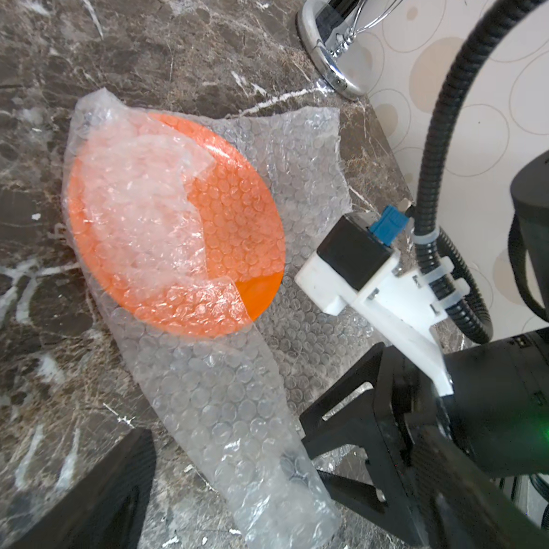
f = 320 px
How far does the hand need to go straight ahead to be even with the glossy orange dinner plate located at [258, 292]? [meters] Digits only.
0.139
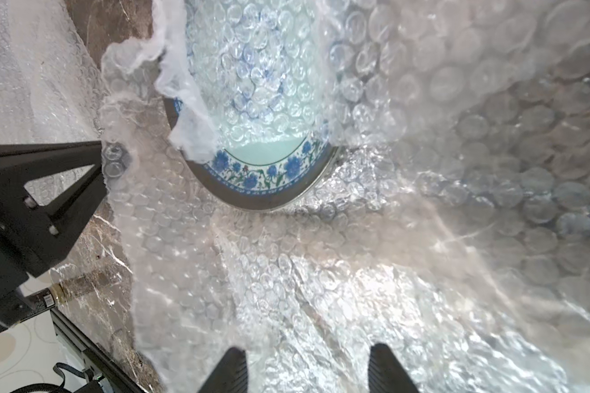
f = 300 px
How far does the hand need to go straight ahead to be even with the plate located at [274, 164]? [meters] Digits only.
0.105
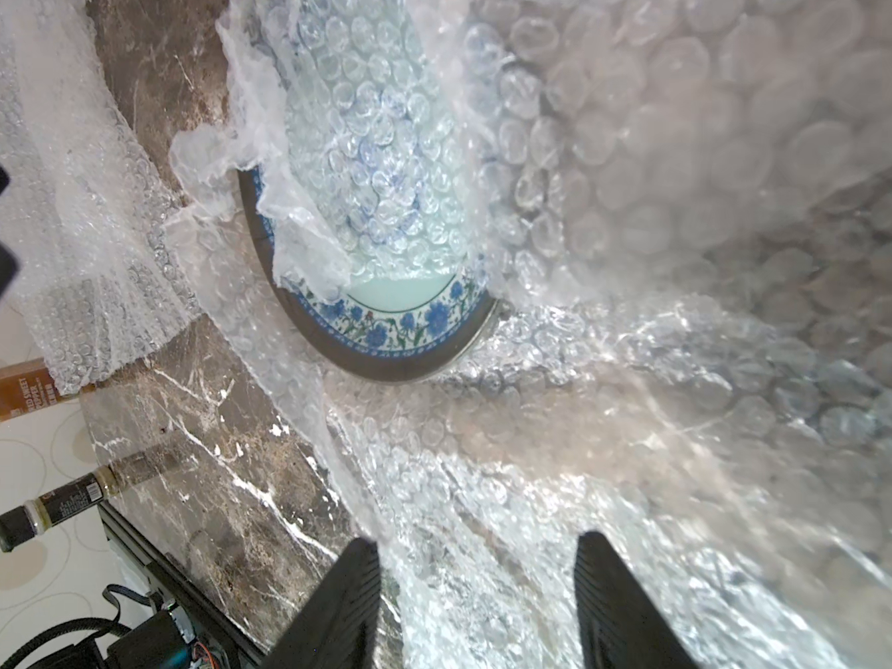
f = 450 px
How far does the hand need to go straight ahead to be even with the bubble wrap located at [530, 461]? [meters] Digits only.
0.060
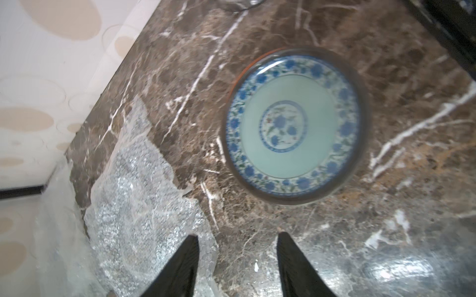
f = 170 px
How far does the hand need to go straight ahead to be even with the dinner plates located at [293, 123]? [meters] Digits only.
0.108
